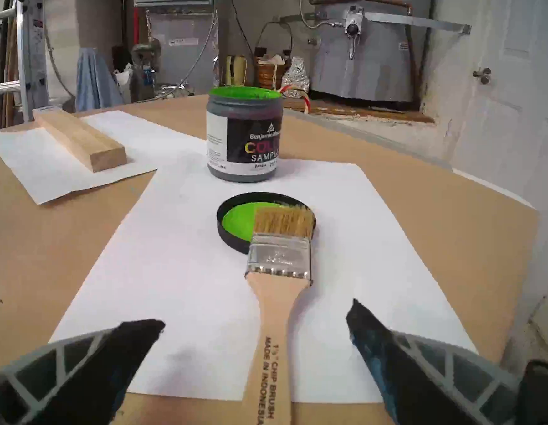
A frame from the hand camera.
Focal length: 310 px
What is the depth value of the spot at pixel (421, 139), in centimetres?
161.6 cm.
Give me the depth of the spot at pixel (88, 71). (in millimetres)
1126 mm.
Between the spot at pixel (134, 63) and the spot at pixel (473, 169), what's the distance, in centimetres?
173.5 cm.
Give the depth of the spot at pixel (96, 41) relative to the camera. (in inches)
57.4 in.
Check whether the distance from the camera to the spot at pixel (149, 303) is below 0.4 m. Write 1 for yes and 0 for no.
1
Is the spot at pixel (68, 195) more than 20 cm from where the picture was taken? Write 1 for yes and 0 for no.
1
